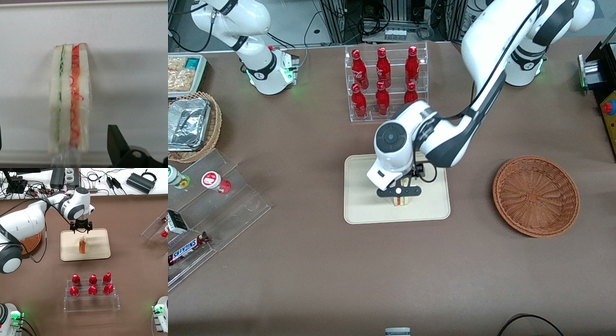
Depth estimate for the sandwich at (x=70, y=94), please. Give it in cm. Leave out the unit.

20.8

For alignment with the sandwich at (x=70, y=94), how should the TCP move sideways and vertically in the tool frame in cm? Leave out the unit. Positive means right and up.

+1.4, +1.5

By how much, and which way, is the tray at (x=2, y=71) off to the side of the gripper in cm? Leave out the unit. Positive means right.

-9.4

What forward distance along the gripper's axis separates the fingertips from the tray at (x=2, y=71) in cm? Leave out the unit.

13.4

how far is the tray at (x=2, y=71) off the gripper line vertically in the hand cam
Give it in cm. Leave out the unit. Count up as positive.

+2.7

